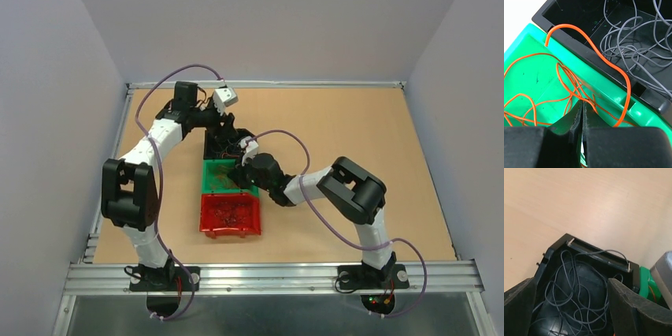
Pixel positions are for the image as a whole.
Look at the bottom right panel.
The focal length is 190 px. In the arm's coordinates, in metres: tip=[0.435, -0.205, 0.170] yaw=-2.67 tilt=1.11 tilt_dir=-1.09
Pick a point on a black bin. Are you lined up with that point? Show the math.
Black bin: at (552, 250)
Going straight down, the gripper lands at: (577, 292)
Error right in the picture ≈ -0.027 m
Error up in the picture ≈ 0.046 m
Picture right, in the arm's axes = (cos(yaw), sin(yaw)) = (cos(-2.67), sin(-2.67)) = (-0.891, -0.454)
Picture up, in the arm's axes = (-sin(yaw), cos(yaw)) = (0.454, -0.891)
Move = error right * picture right + error up * picture up = -0.027 * (-0.891, -0.454) + 0.046 * (0.454, -0.891) = (0.045, -0.029) m
New position = tip + move = (0.435, -0.205) + (0.045, -0.029) = (0.480, -0.234) m
Distance to move = sqrt(0.045^2 + (-0.029)^2) = 0.054 m
Lined up (within 0.02 m)? 0.054 >= 0.02, so no
